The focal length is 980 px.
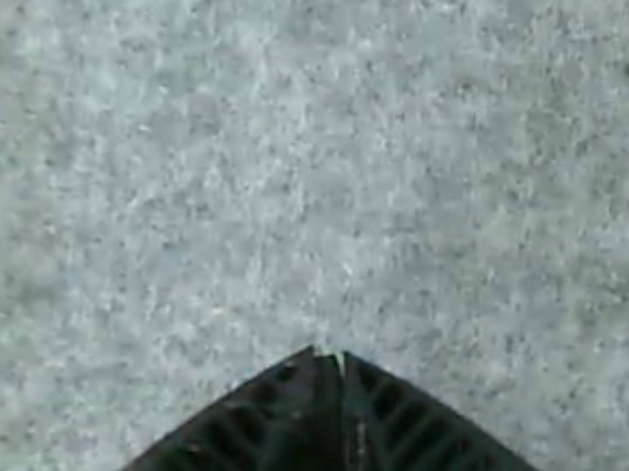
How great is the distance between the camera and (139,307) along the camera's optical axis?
0.147 m

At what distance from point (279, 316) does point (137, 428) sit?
0.027 meters

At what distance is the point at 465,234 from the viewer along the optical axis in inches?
5.70

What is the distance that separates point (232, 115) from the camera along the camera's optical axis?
145 millimetres

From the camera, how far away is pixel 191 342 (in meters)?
0.147

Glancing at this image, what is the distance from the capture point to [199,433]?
0.114m

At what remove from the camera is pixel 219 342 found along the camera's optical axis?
146 millimetres

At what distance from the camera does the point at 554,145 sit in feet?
0.471

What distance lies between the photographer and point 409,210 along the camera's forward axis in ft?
0.475

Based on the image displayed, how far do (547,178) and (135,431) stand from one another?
72 millimetres

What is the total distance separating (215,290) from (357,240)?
0.022m

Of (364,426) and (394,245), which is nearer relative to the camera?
(364,426)

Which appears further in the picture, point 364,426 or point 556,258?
point 556,258

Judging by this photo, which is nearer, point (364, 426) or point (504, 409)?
point (364, 426)

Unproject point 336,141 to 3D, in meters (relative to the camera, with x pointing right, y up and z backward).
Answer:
(0.003, 0.014, -0.144)

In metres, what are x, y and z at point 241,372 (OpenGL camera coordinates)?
(-0.011, -0.020, -0.147)

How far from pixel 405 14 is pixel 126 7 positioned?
1.58 inches

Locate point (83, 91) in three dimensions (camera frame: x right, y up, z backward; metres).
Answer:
(-0.033, 0.021, -0.145)

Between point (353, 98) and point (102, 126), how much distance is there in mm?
36

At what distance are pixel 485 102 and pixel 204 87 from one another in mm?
41

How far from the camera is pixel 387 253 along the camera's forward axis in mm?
145
